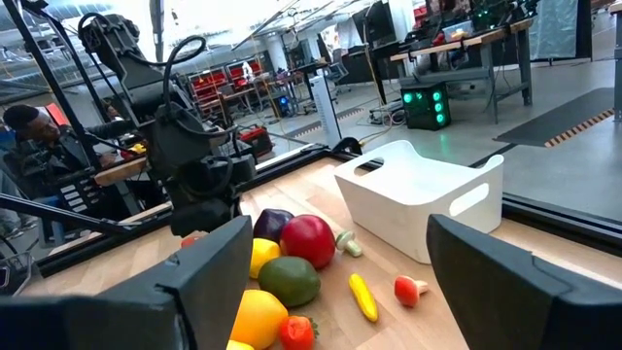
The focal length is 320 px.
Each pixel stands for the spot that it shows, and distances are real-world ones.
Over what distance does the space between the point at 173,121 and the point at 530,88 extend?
4068mm

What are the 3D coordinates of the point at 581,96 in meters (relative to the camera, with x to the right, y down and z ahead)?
(2.731, -0.796, 3.164)

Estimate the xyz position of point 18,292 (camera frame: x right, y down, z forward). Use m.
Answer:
(-0.490, 0.196, 0.530)

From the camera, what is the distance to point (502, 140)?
9.116 ft

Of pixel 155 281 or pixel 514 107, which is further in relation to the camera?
pixel 514 107

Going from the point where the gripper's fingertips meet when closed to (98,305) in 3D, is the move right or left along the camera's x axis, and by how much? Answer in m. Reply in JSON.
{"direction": "left", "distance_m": 0.039}

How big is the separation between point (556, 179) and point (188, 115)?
2.36 meters

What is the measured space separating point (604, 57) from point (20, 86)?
703.2cm

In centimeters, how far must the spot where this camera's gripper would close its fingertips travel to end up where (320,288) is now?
27.3

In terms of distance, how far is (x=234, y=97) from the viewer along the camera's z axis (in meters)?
4.80

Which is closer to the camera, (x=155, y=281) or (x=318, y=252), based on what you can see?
(x=155, y=281)

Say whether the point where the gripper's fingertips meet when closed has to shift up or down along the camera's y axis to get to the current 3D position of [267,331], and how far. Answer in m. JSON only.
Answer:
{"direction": "down", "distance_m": 0.124}

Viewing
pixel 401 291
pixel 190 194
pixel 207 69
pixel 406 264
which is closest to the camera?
pixel 401 291

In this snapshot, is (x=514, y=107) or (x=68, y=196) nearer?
(x=68, y=196)

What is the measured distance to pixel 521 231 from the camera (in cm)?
34.7

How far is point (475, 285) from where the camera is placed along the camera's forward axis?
0.266 ft

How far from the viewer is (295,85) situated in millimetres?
5170

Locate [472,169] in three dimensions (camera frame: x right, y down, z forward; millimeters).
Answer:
(203, -8, 396)

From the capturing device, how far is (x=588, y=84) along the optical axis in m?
3.43

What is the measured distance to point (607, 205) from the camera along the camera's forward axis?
5.410 ft

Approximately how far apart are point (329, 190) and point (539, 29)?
475.0cm

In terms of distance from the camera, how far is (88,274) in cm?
60.9

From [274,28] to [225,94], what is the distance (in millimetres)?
1295

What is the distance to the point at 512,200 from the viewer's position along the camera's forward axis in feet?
1.24

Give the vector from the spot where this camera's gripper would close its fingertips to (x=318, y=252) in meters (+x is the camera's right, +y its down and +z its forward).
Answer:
(-0.001, 0.071, 0.264)

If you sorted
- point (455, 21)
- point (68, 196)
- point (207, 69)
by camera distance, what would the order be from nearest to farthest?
point (68, 196)
point (455, 21)
point (207, 69)

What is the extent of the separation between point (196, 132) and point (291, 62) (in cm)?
502.1
